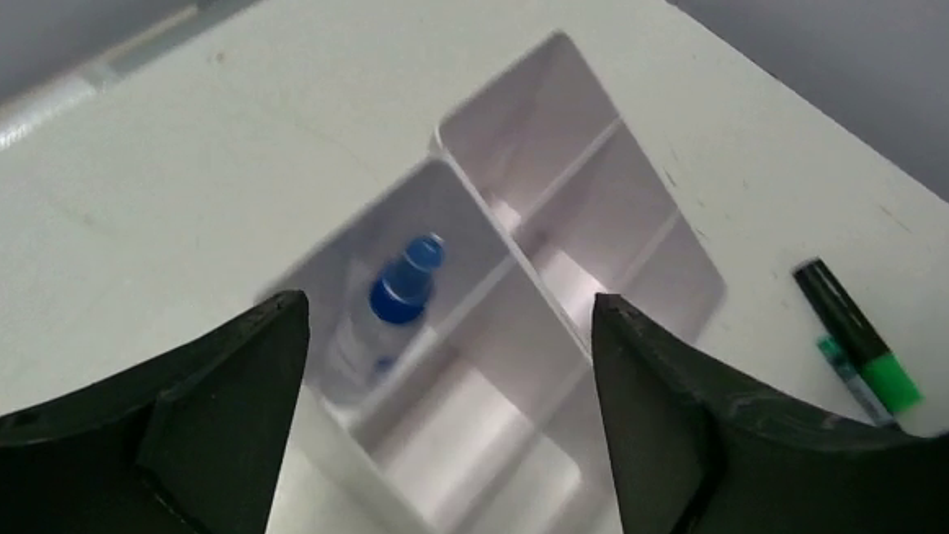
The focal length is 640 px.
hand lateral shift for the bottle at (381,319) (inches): 1.1 to the left
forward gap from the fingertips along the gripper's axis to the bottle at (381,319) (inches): 1.7
